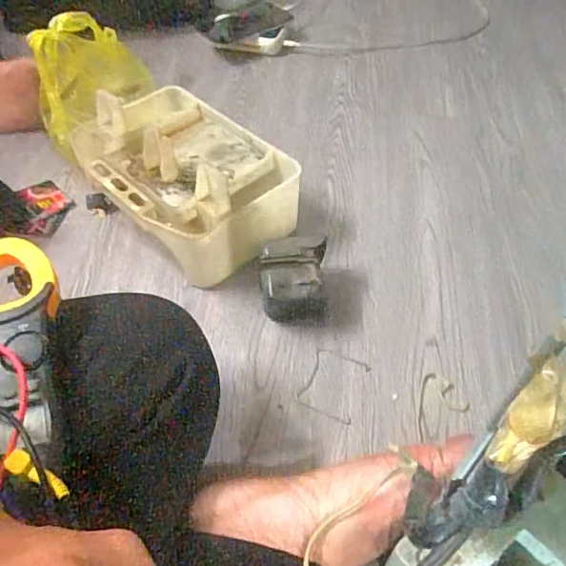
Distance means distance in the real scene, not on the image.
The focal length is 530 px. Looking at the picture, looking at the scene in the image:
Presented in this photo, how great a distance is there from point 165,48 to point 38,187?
14.26 inches

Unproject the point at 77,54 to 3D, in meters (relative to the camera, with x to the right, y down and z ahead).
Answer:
(-0.249, -0.277, 0.648)

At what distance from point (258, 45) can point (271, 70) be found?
0.054 m

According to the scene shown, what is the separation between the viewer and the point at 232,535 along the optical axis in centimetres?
35.8

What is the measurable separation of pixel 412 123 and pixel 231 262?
1.222 feet

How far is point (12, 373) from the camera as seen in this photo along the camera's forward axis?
1.055ft

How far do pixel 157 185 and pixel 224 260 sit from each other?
10.9cm

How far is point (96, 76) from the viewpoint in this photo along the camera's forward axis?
0.671 metres

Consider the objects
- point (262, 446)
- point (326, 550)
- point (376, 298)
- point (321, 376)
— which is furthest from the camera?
point (376, 298)

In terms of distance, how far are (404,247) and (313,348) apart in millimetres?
170

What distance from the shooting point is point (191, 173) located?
0.589 metres

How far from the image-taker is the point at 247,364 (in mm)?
512

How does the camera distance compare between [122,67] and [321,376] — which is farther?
[122,67]

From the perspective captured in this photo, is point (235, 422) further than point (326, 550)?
Yes

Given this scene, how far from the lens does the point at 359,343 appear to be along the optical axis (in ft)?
1.755

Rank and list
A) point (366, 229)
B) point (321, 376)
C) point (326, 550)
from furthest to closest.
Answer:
1. point (366, 229)
2. point (321, 376)
3. point (326, 550)

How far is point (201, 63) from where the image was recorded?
873mm

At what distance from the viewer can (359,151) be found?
0.734 metres

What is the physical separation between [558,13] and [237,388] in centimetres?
105.1

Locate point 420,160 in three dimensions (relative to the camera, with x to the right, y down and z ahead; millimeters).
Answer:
(184, -163, 713)

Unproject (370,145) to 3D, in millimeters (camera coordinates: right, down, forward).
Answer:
(122, -193, 747)

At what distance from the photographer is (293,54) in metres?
0.878
